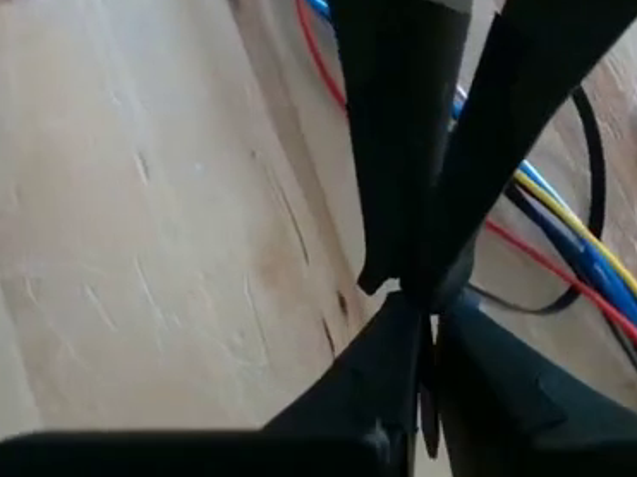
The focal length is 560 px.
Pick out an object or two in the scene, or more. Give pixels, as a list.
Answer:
- cables (600, 280)

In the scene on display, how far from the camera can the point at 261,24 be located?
0.18 metres

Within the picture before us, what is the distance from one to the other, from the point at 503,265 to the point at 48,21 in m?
0.16

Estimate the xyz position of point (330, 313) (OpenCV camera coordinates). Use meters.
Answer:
(0.004, 0.022, 0.168)

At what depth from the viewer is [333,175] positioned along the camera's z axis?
0.576 ft

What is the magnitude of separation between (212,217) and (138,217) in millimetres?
22

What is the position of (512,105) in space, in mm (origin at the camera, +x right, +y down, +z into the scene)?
(28, -19, 77)

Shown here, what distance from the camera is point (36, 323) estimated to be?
166mm

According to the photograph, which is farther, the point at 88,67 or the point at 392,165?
the point at 88,67

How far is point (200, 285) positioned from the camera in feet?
0.56

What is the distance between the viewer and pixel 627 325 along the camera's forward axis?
0.17 m

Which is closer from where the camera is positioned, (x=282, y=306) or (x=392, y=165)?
(x=392, y=165)

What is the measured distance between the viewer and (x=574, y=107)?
18.1cm

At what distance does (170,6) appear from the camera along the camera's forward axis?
0.18 m

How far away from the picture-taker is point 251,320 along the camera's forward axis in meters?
0.17

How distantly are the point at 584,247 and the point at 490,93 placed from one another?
11.5cm

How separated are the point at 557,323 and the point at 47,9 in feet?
0.62
